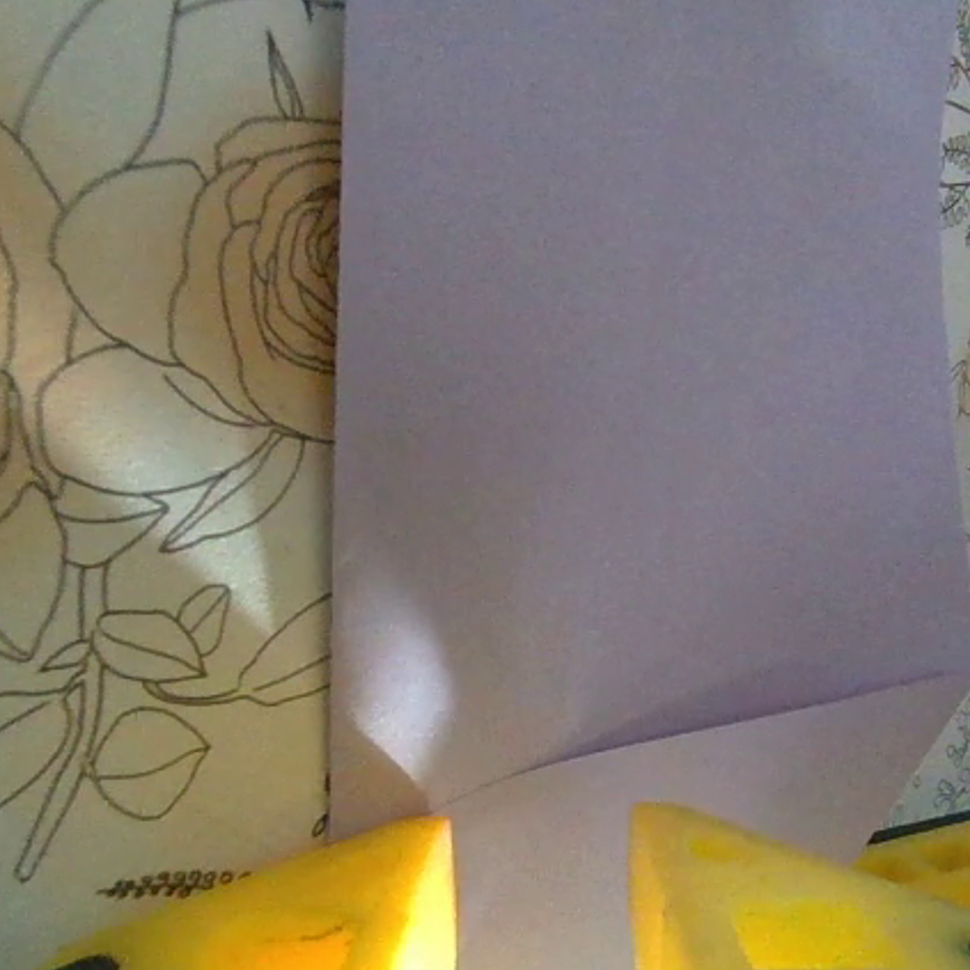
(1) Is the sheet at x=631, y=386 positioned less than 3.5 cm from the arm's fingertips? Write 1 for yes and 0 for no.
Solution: 0
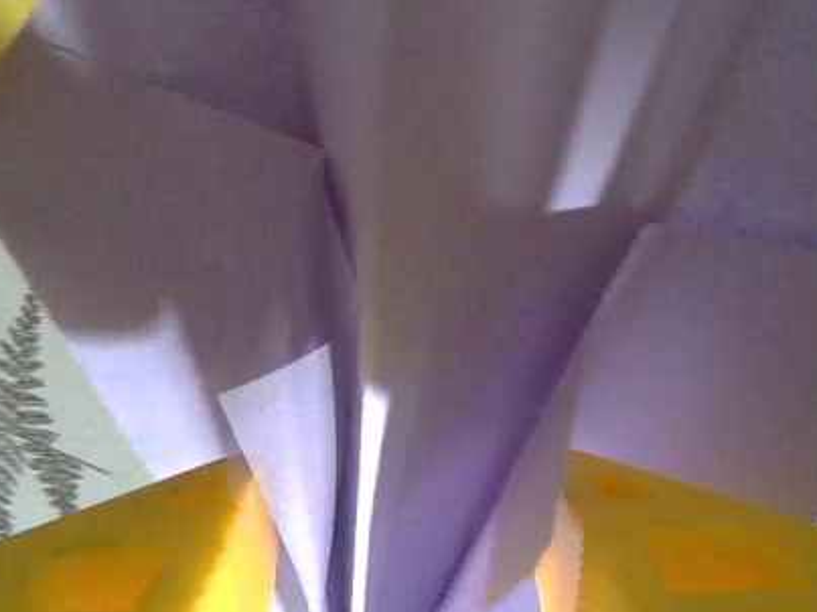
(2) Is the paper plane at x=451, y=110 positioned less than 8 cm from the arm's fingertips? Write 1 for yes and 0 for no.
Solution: 1
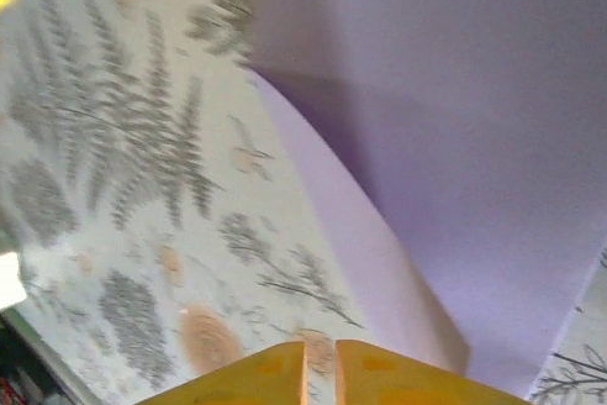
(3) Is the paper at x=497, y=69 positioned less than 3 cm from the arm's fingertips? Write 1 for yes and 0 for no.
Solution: 0
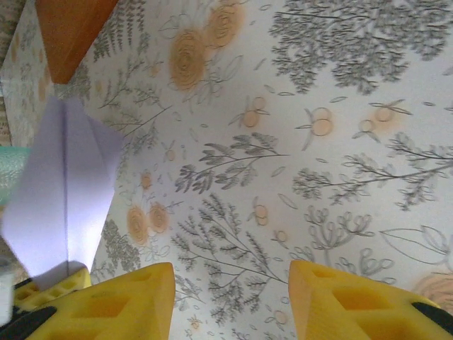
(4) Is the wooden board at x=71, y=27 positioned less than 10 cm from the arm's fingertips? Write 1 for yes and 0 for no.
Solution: 0
